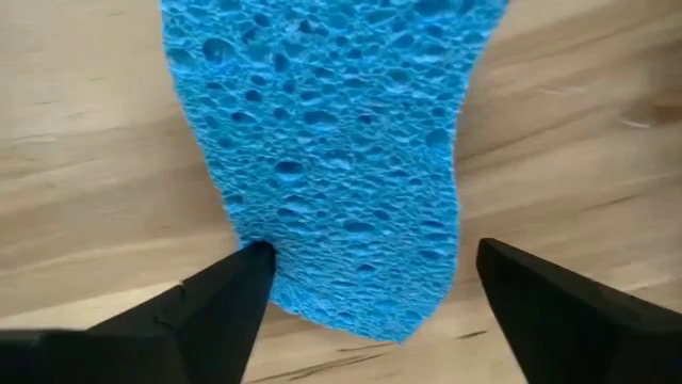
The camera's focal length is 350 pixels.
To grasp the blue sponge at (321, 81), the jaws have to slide left.
